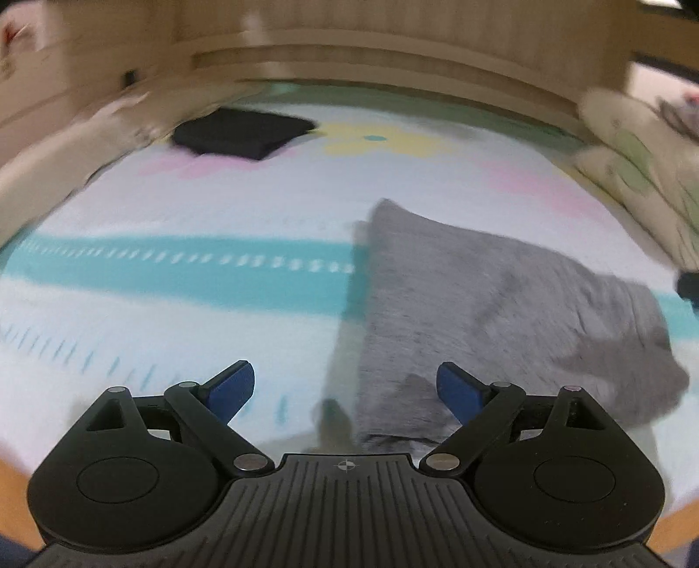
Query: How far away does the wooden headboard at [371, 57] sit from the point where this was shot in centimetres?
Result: 96.2 centimetres.
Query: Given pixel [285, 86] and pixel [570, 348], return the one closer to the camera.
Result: Pixel [570, 348].
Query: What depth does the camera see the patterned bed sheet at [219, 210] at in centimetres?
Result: 36.0 centimetres.
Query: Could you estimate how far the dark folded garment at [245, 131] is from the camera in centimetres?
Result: 53.0 centimetres.
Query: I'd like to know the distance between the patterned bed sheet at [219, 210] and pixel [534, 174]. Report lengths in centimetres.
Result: 60.0 centimetres.
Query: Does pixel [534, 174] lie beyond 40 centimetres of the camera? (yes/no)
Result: Yes.
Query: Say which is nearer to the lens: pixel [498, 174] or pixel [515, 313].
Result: Pixel [515, 313].
